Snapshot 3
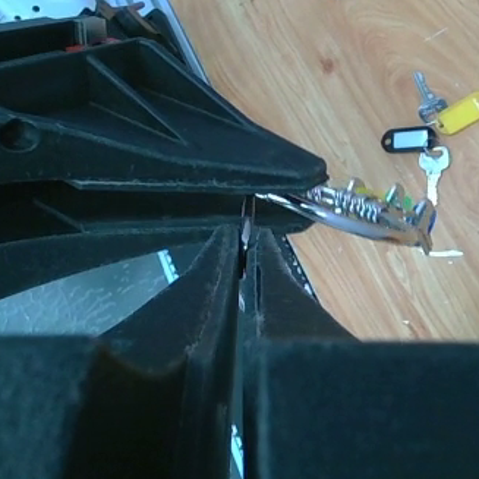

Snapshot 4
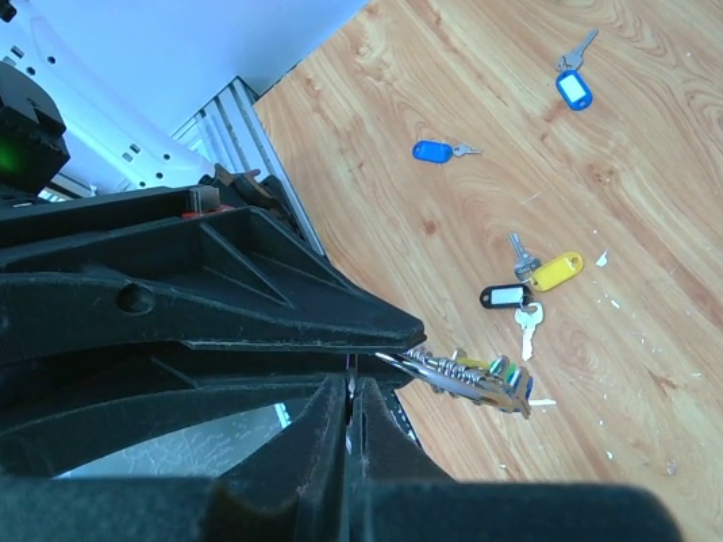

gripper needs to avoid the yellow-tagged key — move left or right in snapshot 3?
Left.
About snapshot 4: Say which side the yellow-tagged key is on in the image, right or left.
Right.
